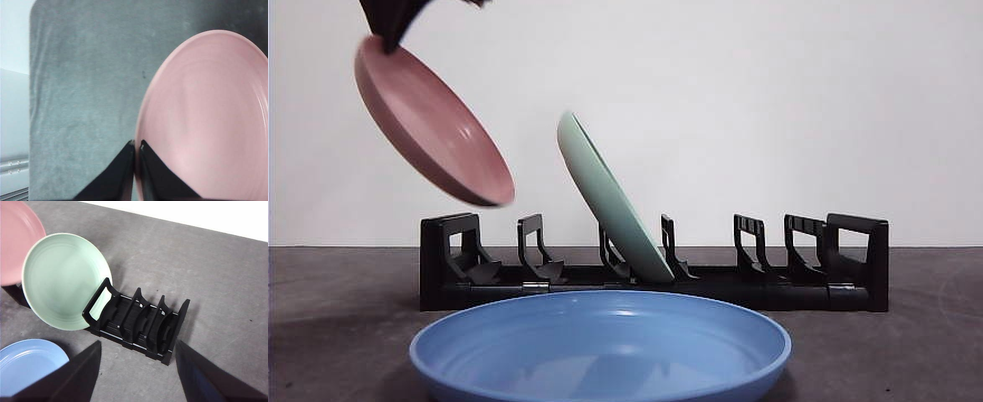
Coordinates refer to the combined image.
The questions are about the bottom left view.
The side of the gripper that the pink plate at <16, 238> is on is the left.
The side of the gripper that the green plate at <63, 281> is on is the left.
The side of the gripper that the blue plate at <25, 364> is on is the left.
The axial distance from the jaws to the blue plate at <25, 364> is 21.4cm.
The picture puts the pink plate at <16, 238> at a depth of 41.1cm.
